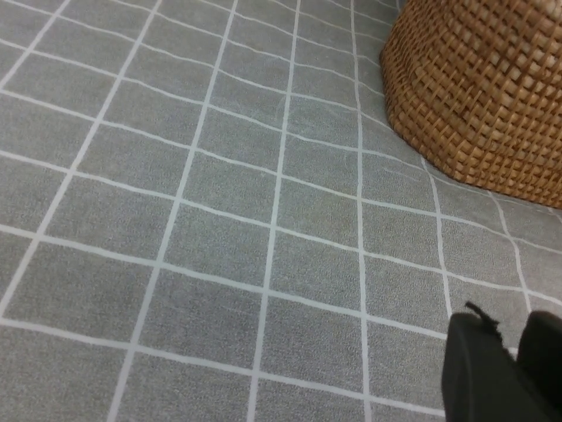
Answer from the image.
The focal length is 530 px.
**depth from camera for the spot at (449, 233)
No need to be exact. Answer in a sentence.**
Relative to the camera, the spot at (449, 233) sits at a depth of 32 centimeters.

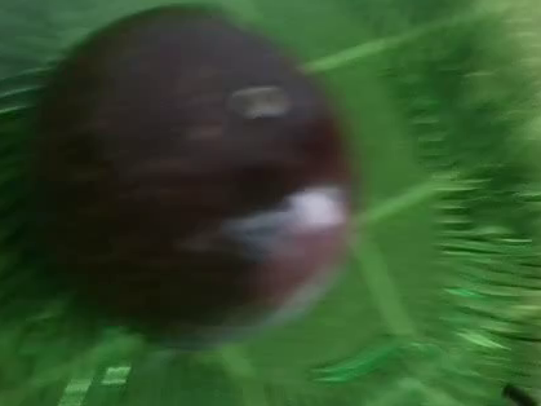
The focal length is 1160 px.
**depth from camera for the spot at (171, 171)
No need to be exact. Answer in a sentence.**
Relative to the camera, the spot at (171, 171) sits at a depth of 20 centimeters.

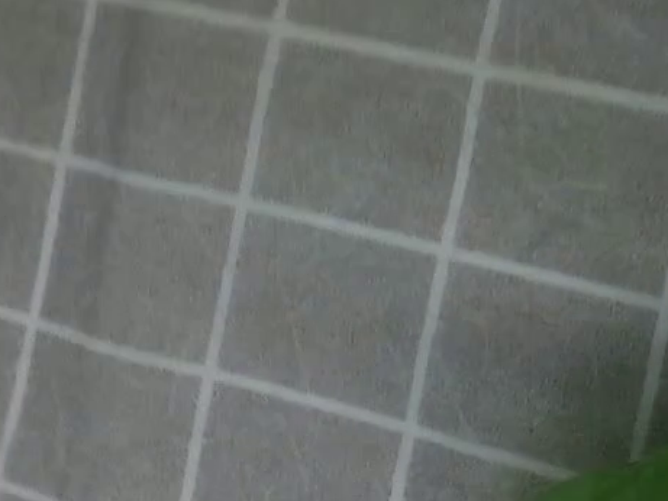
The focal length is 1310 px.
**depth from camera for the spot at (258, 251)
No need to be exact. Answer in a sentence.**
Relative to the camera, the spot at (258, 251) sits at a depth of 30 centimeters.

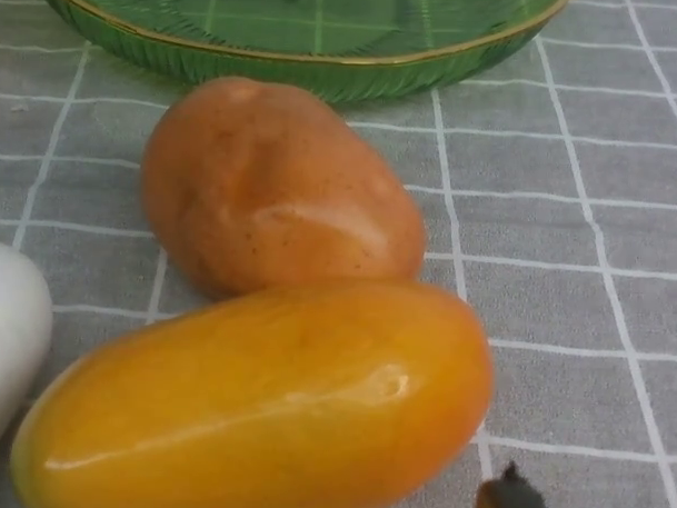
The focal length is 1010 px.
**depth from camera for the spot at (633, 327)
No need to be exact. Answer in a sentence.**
Relative to the camera, the spot at (633, 327) sits at a depth of 33 centimeters.

